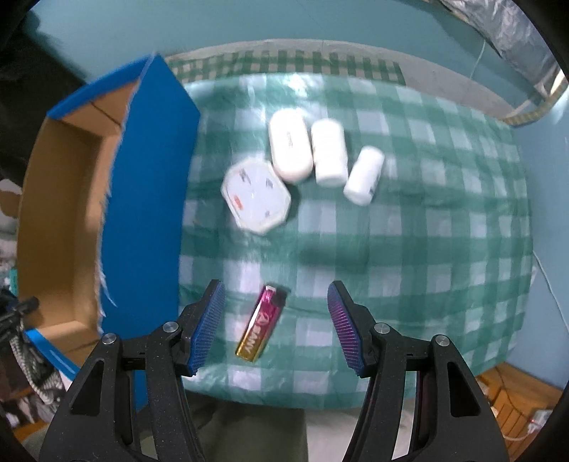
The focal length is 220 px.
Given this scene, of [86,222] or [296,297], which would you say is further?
[86,222]

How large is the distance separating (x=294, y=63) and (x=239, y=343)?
0.789 m

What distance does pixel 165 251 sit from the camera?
0.182m

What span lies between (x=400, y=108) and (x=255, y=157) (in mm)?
189

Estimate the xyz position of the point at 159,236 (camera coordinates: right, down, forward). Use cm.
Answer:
(-10.1, 0.6, 17.2)

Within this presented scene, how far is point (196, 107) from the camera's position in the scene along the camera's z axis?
0.212m

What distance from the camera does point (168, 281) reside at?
187 millimetres

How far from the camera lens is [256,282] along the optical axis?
0.202 metres

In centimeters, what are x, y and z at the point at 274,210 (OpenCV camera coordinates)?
(-0.1, -1.6, 18.7)

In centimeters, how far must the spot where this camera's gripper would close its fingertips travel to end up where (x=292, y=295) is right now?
7.4

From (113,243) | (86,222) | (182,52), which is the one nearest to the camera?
(113,243)

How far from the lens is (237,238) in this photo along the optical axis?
208 mm

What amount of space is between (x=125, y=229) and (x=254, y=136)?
15.7 centimetres

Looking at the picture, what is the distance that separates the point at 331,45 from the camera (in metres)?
0.543

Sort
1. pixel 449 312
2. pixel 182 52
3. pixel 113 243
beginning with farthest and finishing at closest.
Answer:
pixel 182 52 → pixel 449 312 → pixel 113 243

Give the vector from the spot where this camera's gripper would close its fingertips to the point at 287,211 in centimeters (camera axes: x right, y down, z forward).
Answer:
(0.9, -5.2, 5.9)

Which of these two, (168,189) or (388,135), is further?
(388,135)

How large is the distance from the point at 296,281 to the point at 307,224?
2.10 inches

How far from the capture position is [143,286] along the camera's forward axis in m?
0.146

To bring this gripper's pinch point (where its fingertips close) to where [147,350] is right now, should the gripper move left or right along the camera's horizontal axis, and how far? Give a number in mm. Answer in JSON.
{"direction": "left", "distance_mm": 47}

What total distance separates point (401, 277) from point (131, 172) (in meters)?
0.250

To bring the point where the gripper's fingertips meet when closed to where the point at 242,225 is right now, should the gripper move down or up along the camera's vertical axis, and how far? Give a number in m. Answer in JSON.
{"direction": "up", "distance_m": 0.040}

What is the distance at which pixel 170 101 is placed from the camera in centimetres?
15.8

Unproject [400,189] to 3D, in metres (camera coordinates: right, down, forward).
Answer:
(0.130, -0.042, 0.197)

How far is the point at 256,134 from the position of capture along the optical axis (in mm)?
218

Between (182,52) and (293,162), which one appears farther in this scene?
(182,52)

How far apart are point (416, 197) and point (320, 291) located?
5.51 inches
